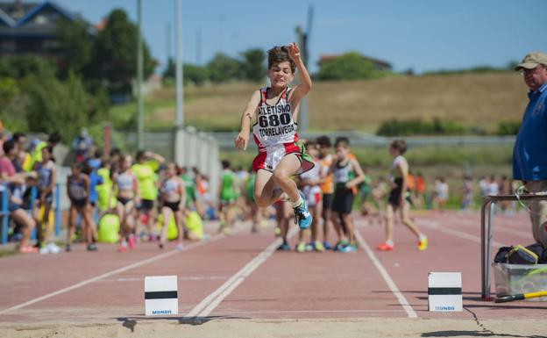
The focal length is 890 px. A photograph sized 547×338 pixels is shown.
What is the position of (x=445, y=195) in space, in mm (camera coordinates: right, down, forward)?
(9137, 1395, 47250)

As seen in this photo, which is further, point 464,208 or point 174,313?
point 464,208

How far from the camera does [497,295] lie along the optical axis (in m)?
9.04

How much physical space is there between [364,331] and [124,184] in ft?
37.8

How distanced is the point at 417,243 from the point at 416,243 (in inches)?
41.2

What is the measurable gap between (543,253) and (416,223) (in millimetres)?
23860

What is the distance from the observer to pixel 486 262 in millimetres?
9289

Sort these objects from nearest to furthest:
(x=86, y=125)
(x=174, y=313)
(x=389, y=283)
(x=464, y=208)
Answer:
(x=174, y=313)
(x=389, y=283)
(x=464, y=208)
(x=86, y=125)

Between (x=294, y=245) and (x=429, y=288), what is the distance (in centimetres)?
1136

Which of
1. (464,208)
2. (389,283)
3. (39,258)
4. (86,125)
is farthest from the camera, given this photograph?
(86,125)

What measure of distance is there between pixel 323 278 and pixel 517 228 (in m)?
16.9

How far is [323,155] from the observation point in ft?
57.6

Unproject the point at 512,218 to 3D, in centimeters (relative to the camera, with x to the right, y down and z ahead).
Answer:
(994, 204, 3706)

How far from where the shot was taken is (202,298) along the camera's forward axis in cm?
1005

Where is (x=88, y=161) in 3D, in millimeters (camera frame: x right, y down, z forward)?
(-4400, -166, 21141)

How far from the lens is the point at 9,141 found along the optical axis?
57.9 ft

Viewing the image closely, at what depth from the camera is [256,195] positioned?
29.3ft

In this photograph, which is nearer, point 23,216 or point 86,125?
point 23,216

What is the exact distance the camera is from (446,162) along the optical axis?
6500 centimetres

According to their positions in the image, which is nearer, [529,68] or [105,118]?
[529,68]

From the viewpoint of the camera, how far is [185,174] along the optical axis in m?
25.3

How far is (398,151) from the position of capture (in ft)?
56.2

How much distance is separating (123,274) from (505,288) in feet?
20.4
